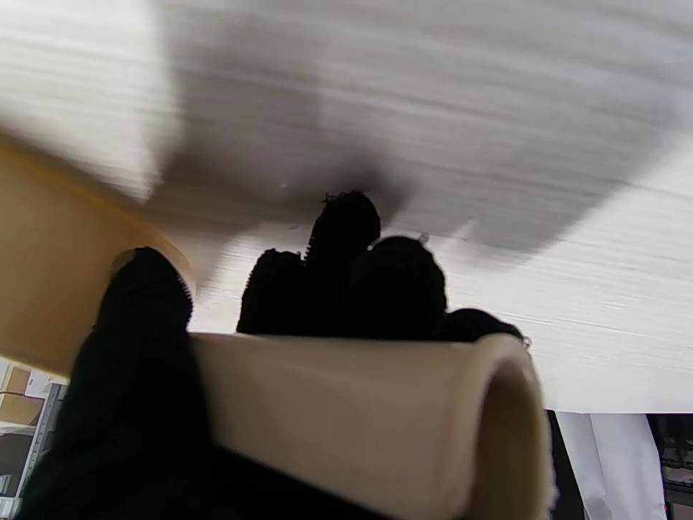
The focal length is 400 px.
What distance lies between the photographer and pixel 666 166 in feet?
0.25

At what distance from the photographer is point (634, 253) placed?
0.11 metres

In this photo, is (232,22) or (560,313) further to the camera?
(560,313)

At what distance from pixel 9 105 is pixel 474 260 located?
0.415 feet

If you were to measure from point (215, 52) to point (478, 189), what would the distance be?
0.06m

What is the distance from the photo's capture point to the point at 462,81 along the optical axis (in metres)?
0.06

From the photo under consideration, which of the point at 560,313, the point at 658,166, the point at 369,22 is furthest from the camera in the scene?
the point at 560,313

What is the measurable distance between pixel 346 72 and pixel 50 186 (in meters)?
0.09

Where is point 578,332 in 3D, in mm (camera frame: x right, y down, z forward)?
(114, 36, 195)

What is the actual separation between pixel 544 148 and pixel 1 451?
90.0 cm

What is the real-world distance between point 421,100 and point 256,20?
2.9 cm

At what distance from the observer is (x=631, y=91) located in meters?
0.06

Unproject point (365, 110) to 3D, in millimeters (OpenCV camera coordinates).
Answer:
(3, -27, 72)

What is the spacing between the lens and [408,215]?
0.349 ft

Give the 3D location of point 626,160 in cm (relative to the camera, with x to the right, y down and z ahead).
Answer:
(5.4, -1.9, 7.7)

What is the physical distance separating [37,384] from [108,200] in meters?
0.79

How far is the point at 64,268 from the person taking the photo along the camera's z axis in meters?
0.10

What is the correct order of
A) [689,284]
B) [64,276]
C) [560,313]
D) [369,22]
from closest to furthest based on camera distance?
[369,22]
[64,276]
[689,284]
[560,313]

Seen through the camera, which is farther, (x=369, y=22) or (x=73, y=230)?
(x=73, y=230)

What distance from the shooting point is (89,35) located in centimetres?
6.4

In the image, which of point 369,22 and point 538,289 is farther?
point 538,289

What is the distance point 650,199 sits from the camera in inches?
3.44

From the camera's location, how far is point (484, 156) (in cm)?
8.0
